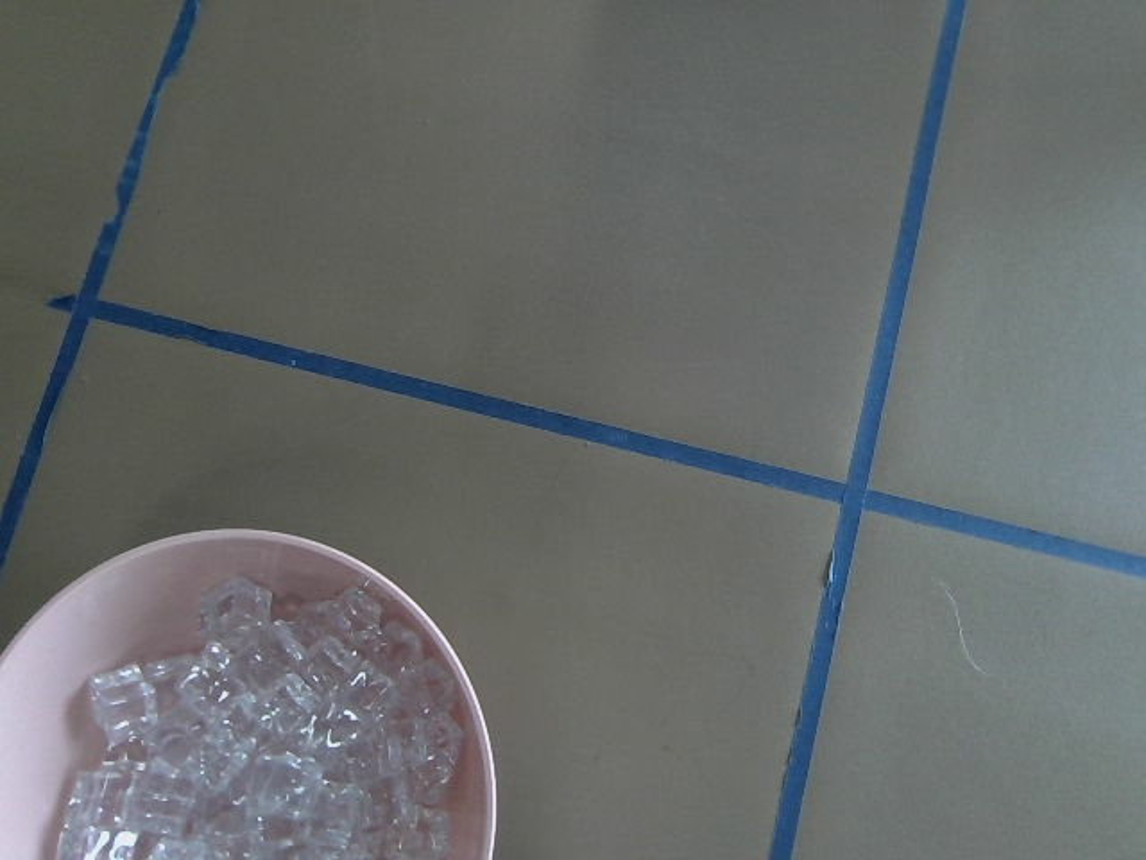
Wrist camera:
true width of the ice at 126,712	2.6 cm.
